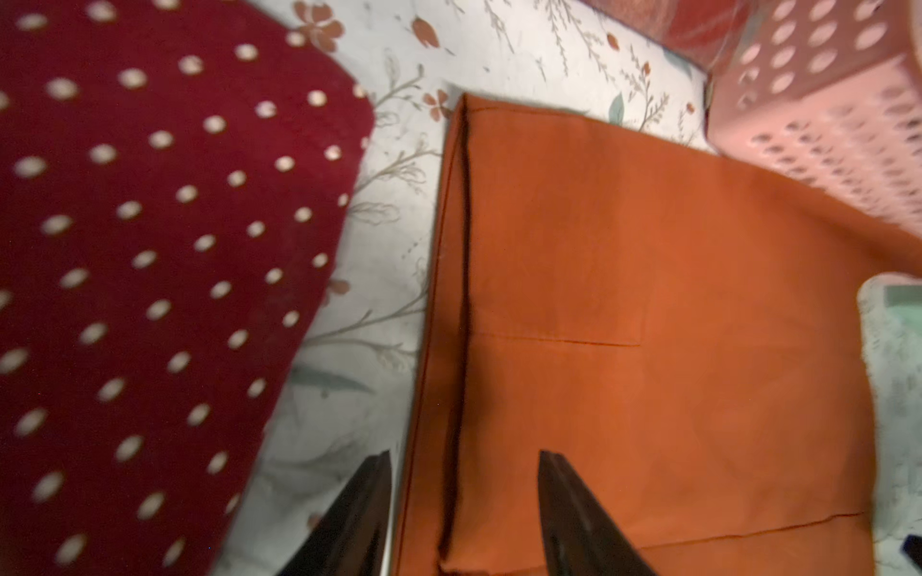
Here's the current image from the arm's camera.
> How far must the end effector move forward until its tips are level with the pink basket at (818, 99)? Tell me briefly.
Approximately 11.6 centimeters.
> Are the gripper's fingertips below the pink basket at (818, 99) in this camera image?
Yes.
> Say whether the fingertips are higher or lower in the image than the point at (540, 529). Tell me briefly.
The fingertips are higher in the image.
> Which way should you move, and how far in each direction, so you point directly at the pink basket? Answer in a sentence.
It needs 17.4 centimeters right and 9.4 centimeters up.
